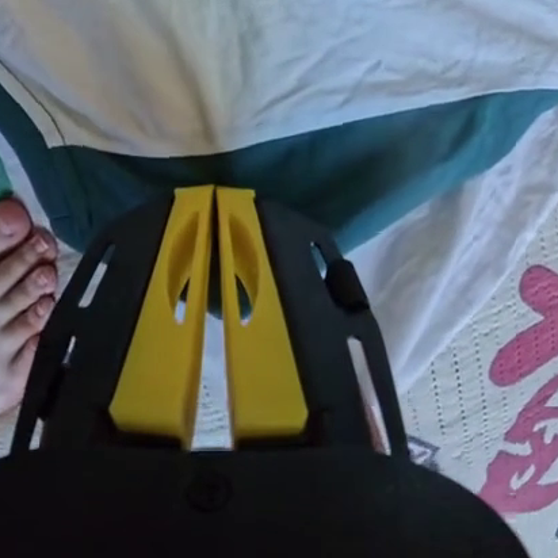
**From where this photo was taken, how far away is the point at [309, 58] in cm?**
13.9cm

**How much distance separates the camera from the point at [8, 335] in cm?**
16.2cm

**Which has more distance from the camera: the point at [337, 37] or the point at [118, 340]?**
the point at [337, 37]

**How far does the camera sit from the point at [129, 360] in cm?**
6.9cm

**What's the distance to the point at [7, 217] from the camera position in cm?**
15.0cm

